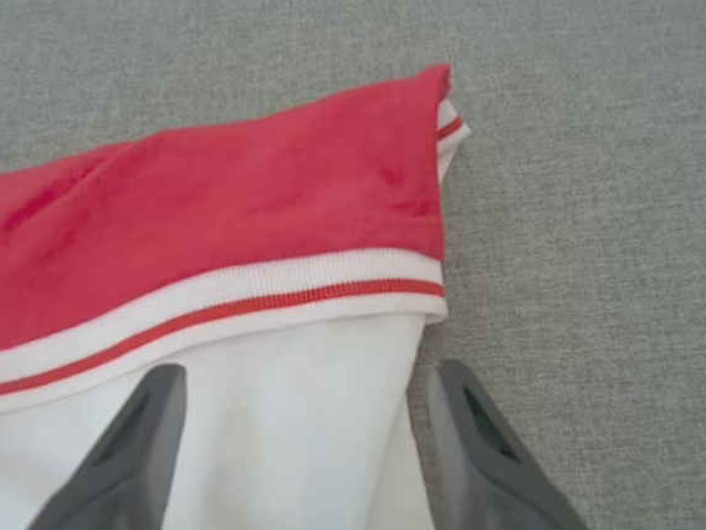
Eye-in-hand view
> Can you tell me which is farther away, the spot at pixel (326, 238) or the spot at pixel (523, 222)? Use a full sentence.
Seen from the camera, of the spot at pixel (326, 238) and the spot at pixel (523, 222) the further one is the spot at pixel (523, 222).
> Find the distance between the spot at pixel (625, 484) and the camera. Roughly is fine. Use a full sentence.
Along the camera's viewing axis, the spot at pixel (625, 484) is 15 centimeters out.
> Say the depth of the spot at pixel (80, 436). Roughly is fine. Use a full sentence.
The distance from the camera to the spot at pixel (80, 436) is 15 centimeters.
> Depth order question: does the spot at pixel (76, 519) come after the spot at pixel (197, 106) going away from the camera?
no
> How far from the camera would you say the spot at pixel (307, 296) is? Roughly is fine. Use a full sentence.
From the viewpoint of this photo, the spot at pixel (307, 296) is 15 centimeters away.
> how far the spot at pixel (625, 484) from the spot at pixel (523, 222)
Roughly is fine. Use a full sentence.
In the real scene, the spot at pixel (625, 484) and the spot at pixel (523, 222) are separated by 8 centimeters, point to point.
